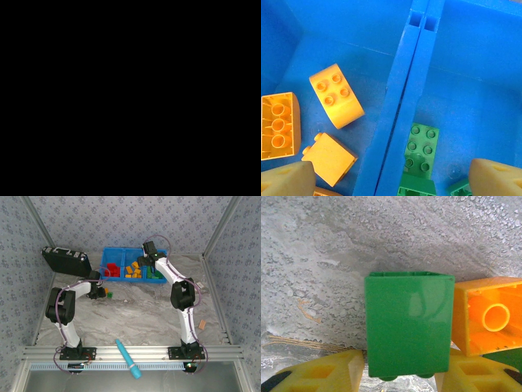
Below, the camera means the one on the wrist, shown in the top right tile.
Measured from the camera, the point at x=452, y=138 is 22.5 cm away.
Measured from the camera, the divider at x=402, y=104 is 12.0 cm away.
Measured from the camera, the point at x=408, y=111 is 11.9 cm away.
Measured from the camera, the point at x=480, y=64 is 21.6 cm away.
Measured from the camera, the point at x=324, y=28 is 23.4 cm away.
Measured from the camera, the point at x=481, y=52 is 19.6 cm away.
